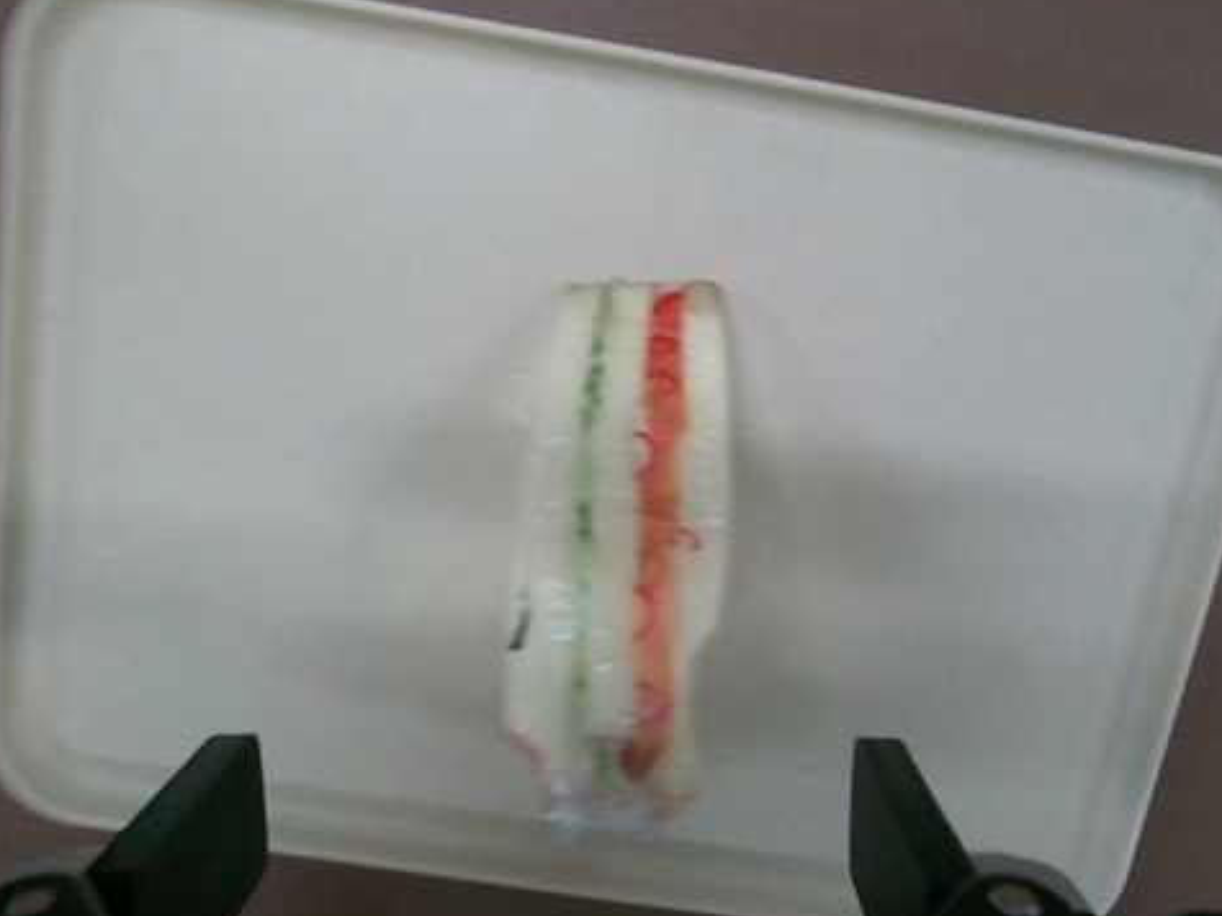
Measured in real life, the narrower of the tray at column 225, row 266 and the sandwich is the sandwich.
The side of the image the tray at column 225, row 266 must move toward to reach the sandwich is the right.
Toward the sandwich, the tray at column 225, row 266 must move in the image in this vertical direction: down.
